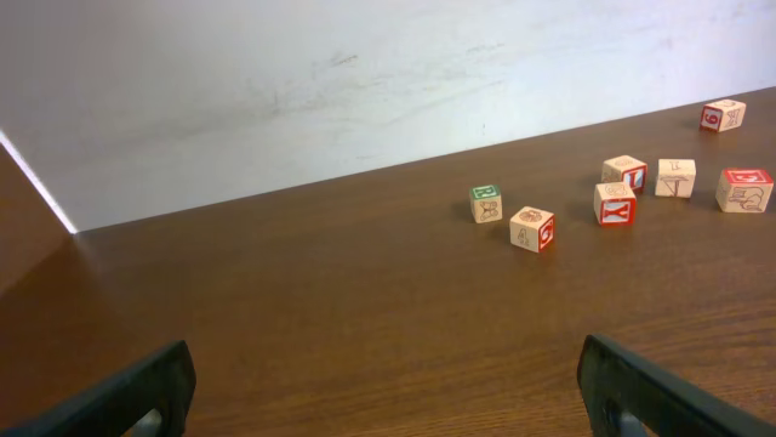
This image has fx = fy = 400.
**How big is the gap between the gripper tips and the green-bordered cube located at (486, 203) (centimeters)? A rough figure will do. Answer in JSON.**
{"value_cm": 35}

